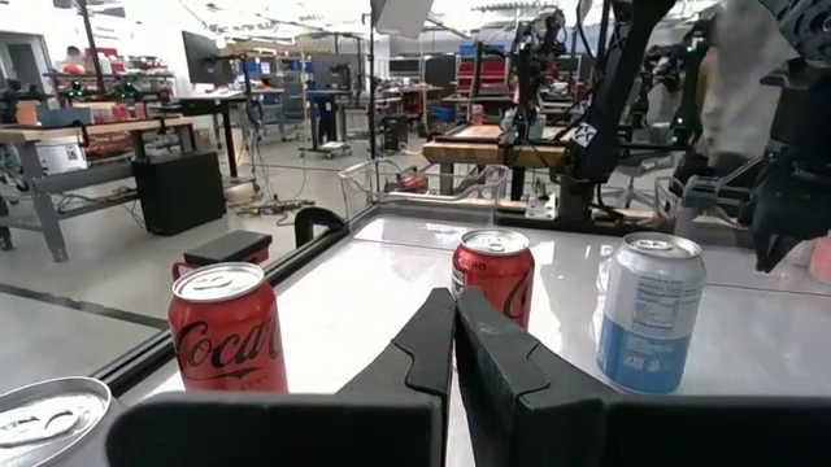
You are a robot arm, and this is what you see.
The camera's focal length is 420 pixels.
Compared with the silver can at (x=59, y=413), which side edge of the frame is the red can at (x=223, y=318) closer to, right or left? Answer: right
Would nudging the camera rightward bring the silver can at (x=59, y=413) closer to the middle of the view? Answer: no
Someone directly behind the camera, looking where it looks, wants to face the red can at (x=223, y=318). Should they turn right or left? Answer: left
